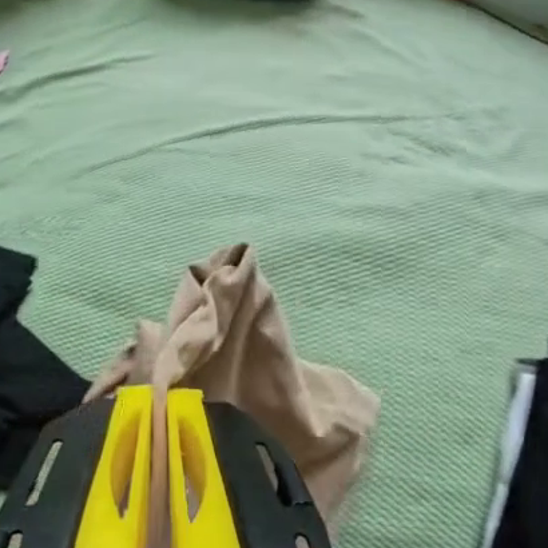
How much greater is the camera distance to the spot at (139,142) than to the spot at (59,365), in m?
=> 0.178
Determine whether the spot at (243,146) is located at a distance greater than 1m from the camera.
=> No.
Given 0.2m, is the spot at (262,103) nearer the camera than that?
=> No.
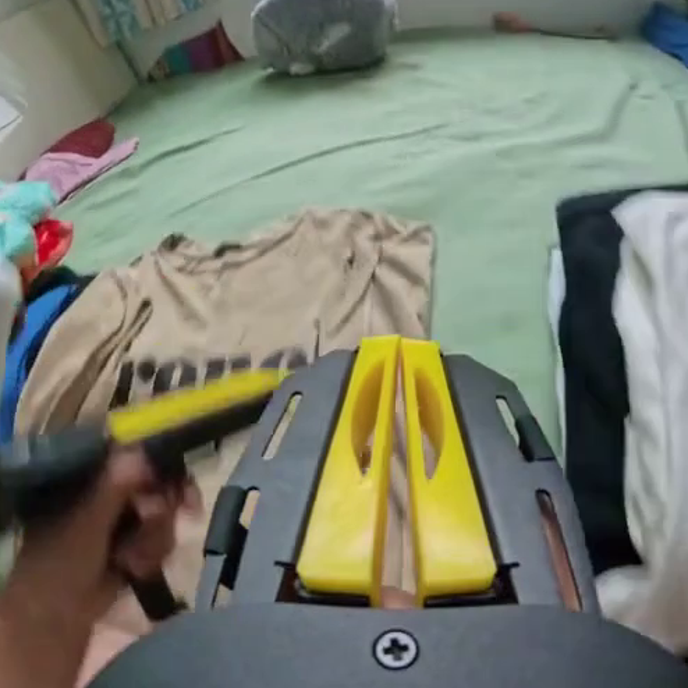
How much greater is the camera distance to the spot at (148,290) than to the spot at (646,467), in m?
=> 0.363
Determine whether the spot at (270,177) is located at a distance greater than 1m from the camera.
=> No.
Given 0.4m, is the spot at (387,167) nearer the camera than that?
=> No.
